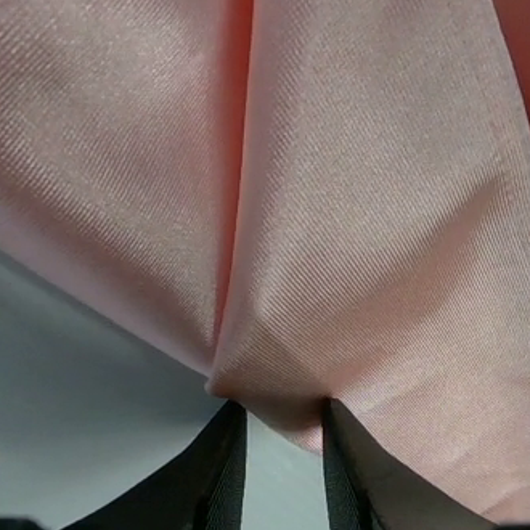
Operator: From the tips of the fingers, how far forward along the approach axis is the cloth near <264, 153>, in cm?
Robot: about 0.8 centimeters
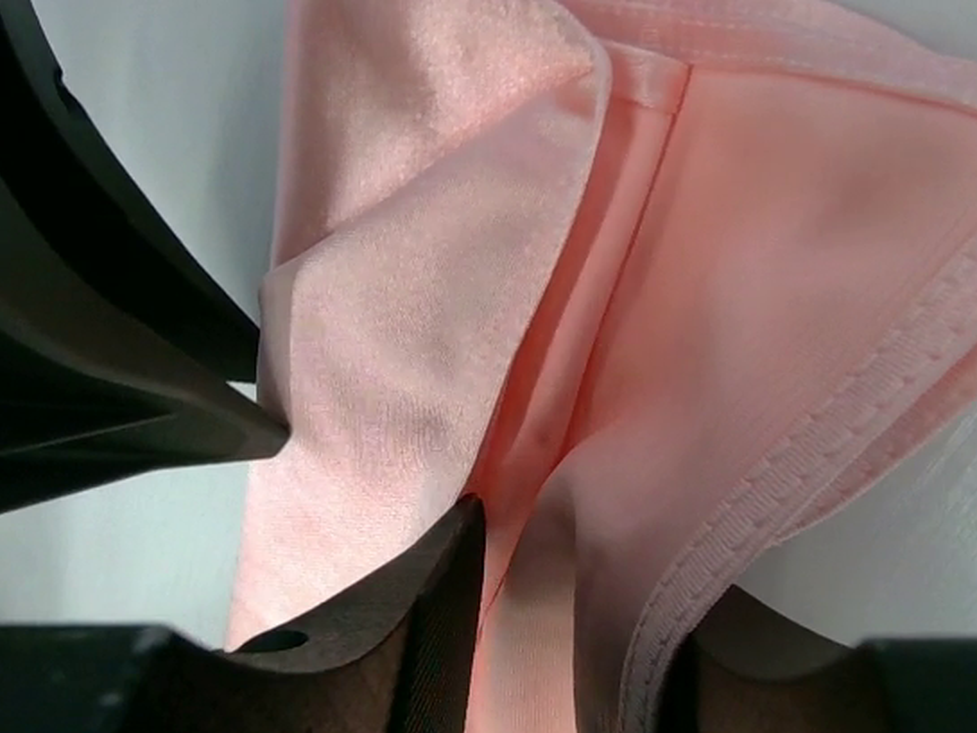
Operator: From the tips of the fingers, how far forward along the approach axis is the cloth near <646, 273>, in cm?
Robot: about 2.2 centimeters
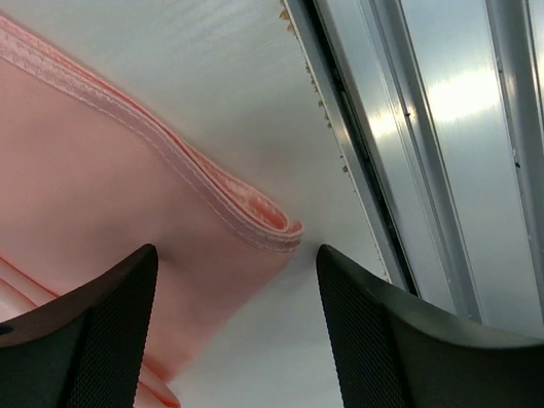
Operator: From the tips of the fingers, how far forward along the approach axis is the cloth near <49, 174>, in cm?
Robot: about 1.7 centimeters
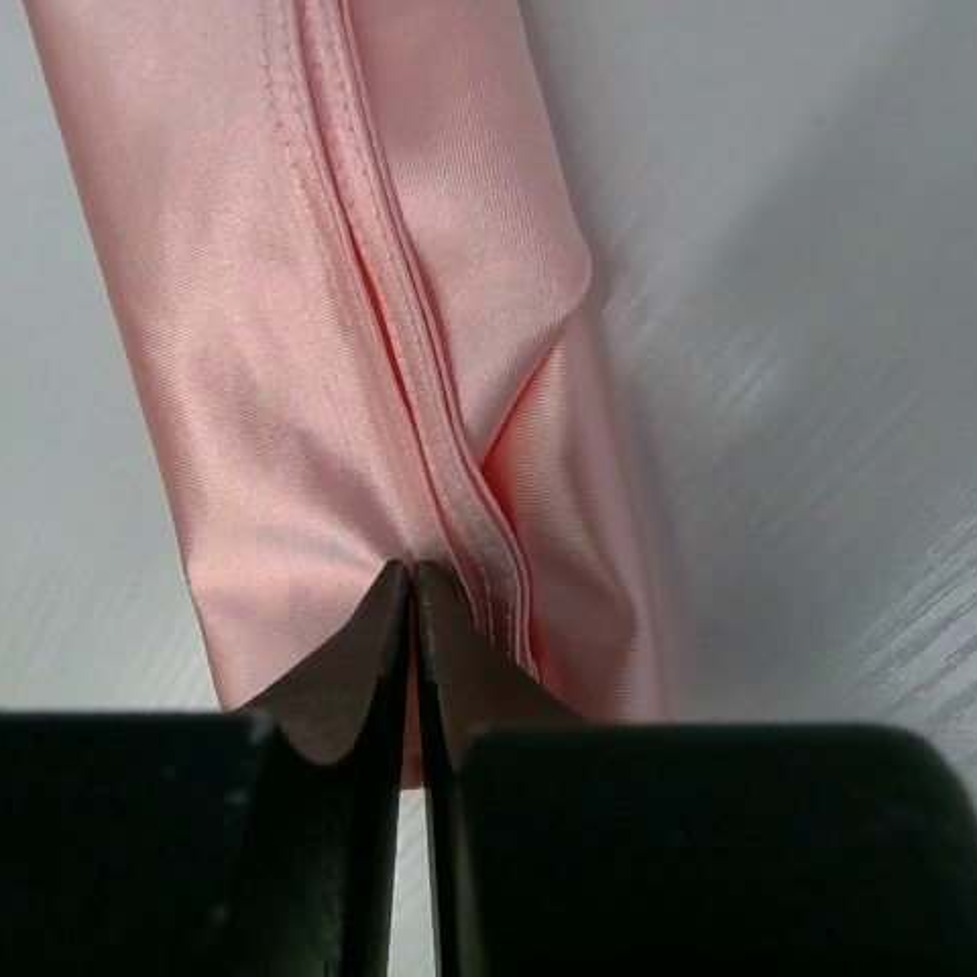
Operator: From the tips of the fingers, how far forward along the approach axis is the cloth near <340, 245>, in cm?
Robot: about 3.5 centimeters
